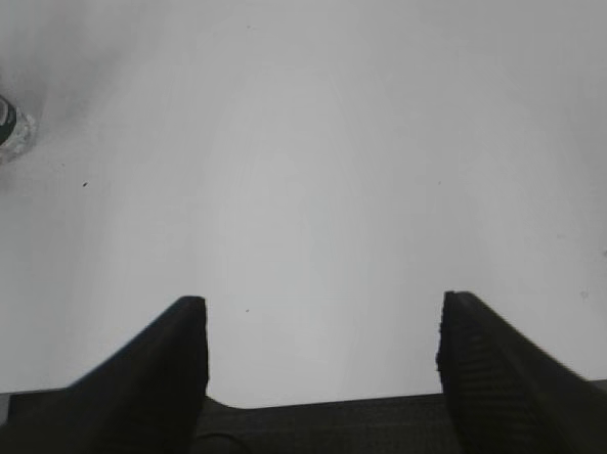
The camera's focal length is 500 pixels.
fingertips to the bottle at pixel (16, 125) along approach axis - 31.3 cm.
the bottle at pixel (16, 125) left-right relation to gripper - Left.
